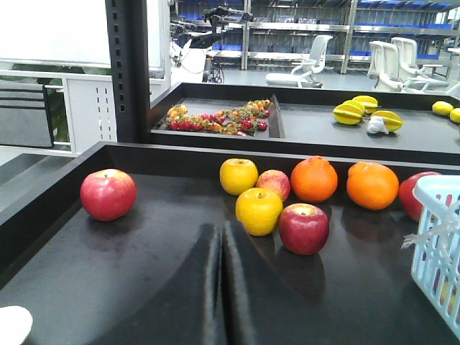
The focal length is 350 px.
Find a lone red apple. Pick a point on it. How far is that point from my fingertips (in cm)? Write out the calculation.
Where the fingertips would meet: at (222, 246), depth: about 12.0 cm
Lone red apple: at (108, 194), depth: about 61.1 cm
Ahead = object depth - fingertip depth = 61.1 - 12.0 = 49.1 cm
Right of the fingertips: about -19.4 cm
Down from the fingertips: about 3.2 cm
Total distance = sqrt(ahead^2 + right^2 + down^2) = sqrt(49.1^2 + (-19.4)^2 + 3.2^2) = 52.9 cm
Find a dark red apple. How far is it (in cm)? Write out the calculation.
Location: (303, 228)
Opposite edges: (303, 203), (303, 254)
Size in pixels = 254 - 203 = 51 px
Physical size: about 8.2 cm
Distance = focal length * physical size / size in pixels = 350 * 8.2 / 51 = 56.3 cm
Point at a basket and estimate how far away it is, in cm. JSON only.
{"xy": [443, 237], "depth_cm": 42.7}
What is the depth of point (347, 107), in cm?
129.7
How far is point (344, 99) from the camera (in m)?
1.540
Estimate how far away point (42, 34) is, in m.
1.716
